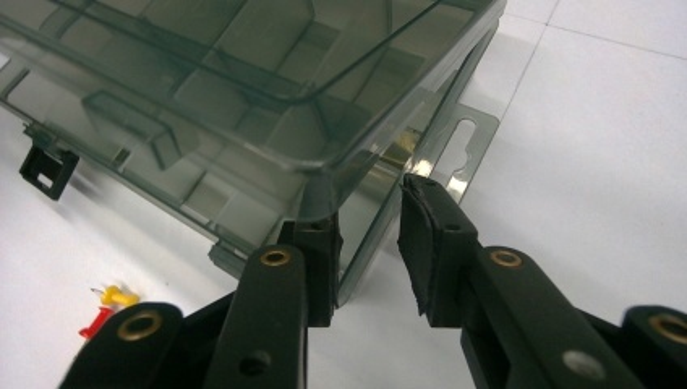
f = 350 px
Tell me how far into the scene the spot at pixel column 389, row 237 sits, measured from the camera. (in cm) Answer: 15.1 centimeters, roughly.
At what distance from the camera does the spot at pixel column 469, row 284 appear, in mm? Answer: I'd estimate 70 millimeters.
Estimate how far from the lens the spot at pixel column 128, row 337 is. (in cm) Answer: About 5.2 centimeters from the camera.
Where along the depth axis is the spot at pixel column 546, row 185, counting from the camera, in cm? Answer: Depth: 14.9 centimeters.
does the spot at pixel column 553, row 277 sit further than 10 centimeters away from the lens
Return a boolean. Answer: True
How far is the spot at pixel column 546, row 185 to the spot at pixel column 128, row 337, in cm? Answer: I get 15.5 centimeters.
